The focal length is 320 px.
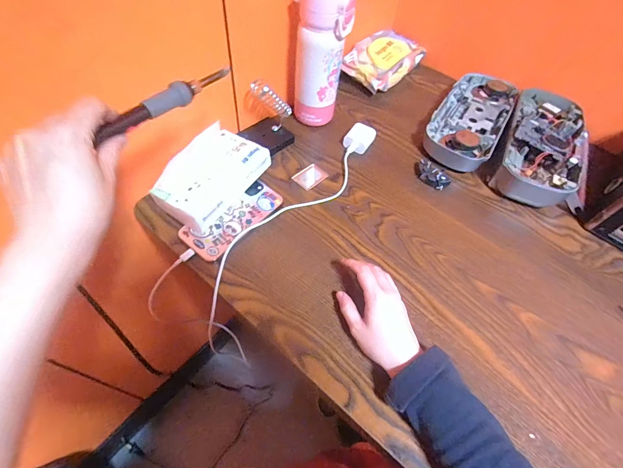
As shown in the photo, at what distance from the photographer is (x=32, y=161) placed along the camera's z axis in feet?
0.68

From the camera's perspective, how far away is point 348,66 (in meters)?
0.64

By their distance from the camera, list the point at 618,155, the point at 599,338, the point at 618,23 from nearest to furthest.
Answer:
the point at 599,338 < the point at 618,155 < the point at 618,23

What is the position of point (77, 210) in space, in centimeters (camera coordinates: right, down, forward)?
(-15.7, -1.6, 21.7)

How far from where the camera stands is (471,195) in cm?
53.5

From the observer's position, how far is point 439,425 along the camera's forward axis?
1.026ft

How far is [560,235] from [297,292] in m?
0.42

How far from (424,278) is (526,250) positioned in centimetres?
17.4

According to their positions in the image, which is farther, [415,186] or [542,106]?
[542,106]

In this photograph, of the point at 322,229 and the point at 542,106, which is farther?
the point at 542,106

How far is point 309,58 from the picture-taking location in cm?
49.6

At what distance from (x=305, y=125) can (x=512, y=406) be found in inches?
19.94

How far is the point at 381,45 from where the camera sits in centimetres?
67.7

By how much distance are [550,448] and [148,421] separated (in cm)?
97.4

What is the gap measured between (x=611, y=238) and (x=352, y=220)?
399 millimetres

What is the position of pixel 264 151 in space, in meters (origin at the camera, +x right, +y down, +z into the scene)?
(-0.069, -0.120, 0.471)

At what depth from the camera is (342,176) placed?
526 millimetres

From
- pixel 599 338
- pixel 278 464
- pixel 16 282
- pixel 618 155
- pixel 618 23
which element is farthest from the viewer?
pixel 278 464

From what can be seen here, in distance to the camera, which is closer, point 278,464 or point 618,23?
point 618,23

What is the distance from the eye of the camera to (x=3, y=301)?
19.6cm

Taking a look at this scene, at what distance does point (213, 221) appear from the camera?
0.45 meters

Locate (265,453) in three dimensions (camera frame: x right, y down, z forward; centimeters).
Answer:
(-13.5, 64.0, 94.2)

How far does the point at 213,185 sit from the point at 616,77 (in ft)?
3.23
